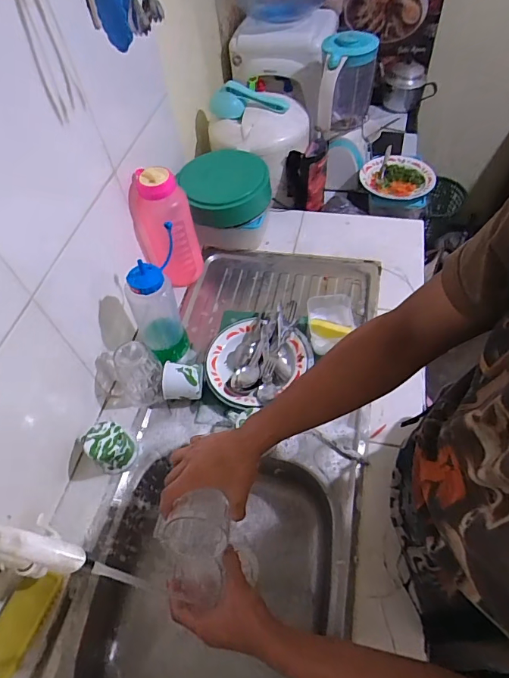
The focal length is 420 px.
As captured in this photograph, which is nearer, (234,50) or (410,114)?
(234,50)

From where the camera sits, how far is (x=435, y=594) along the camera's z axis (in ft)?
1.683

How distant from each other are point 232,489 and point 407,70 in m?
1.547

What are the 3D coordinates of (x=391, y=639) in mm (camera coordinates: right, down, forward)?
(191, 420, 592)

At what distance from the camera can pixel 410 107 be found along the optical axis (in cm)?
154.7

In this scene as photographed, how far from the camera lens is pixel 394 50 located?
1.529 meters

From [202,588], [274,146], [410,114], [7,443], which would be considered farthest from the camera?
[410,114]

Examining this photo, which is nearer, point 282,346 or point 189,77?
point 282,346

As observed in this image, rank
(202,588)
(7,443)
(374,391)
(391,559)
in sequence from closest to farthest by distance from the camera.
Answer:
1. (374,391)
2. (202,588)
3. (391,559)
4. (7,443)

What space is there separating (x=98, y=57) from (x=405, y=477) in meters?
1.140

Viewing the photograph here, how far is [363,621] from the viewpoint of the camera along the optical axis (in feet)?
1.985

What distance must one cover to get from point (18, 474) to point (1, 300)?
1.089ft

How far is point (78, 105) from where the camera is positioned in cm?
65.7

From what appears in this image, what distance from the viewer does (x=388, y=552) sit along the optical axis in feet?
2.116

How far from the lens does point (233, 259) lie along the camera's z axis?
1.053 metres

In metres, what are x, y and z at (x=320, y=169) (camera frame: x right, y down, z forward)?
(0.172, -0.442, 1.100)

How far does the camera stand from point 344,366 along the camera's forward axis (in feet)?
1.638

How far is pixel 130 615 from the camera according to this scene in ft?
2.322

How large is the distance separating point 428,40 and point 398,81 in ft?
0.637

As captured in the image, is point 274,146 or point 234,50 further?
point 234,50

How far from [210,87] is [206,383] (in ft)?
3.478

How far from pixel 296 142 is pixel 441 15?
2.917 ft

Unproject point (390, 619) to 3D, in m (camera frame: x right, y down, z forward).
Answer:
(0.194, 0.401, 0.604)
